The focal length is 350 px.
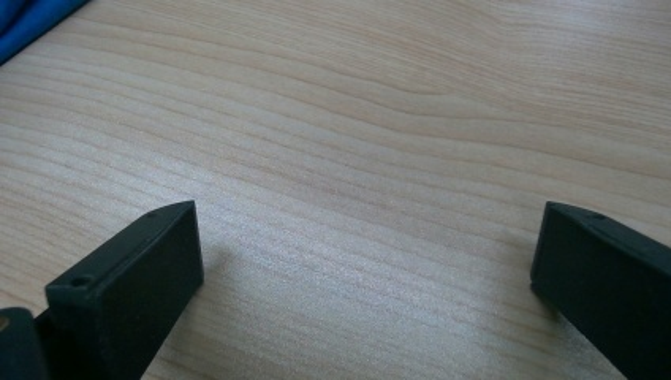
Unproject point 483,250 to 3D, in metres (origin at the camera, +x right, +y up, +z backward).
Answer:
(0.043, -0.018, -0.100)

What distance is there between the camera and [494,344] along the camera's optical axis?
0.295ft

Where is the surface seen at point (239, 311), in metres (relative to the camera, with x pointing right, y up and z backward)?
(-0.026, -0.033, -0.095)

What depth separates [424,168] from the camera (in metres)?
0.113

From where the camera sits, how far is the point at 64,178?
0.366 ft

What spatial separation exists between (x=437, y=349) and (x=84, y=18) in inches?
7.25

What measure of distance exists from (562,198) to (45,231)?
0.160 meters

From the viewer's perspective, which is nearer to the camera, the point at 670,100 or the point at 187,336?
the point at 187,336

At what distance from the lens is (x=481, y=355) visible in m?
0.089

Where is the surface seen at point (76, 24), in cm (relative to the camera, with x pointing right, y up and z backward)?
(-10.8, 6.9, -14.3)

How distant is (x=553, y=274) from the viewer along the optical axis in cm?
7.7

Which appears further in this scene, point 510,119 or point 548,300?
point 510,119

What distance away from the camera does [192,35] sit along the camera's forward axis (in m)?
0.140

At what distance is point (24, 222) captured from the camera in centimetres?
10.5

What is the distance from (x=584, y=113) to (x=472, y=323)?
8.7 centimetres

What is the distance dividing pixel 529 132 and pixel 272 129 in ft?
0.291

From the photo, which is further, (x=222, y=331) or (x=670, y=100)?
(x=670, y=100)

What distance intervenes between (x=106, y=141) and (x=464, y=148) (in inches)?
4.82

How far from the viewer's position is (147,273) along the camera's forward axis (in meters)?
0.063

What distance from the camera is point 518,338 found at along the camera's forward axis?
90 millimetres

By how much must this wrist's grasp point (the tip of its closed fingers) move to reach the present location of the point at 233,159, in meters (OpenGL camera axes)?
(-0.043, 0.017, -0.003)

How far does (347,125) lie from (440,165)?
3.4cm

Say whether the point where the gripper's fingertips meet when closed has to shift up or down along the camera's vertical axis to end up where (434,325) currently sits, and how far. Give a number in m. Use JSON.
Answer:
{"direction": "down", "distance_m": 0.030}

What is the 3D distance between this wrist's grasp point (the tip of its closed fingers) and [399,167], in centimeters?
1.9

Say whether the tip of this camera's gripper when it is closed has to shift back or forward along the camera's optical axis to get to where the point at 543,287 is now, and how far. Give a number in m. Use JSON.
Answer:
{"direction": "back", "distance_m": 0.025}
